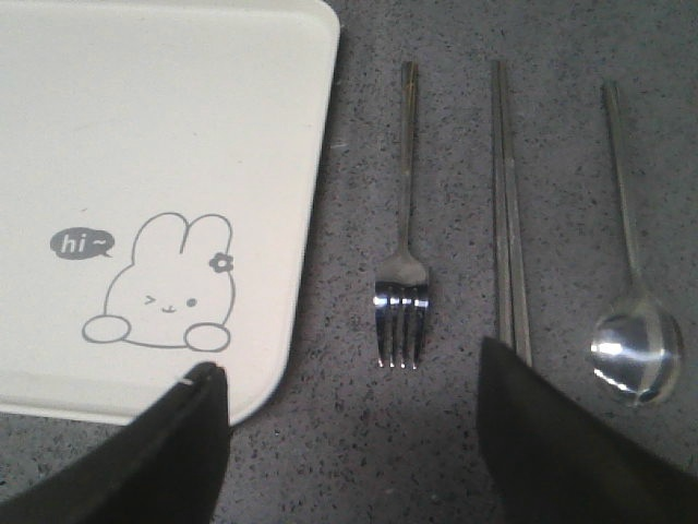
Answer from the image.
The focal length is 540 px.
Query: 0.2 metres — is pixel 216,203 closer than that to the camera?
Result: no
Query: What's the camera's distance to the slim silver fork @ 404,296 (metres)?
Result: Somewhere near 0.244 metres.
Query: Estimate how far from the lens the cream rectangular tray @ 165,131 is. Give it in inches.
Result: The cream rectangular tray @ 165,131 sits about 11.8 inches away.
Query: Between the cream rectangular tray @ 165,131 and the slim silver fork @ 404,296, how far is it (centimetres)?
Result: Roughly 16.4 centimetres.
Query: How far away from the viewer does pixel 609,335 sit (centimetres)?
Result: 23.6 centimetres or so.
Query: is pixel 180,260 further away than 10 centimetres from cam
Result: yes
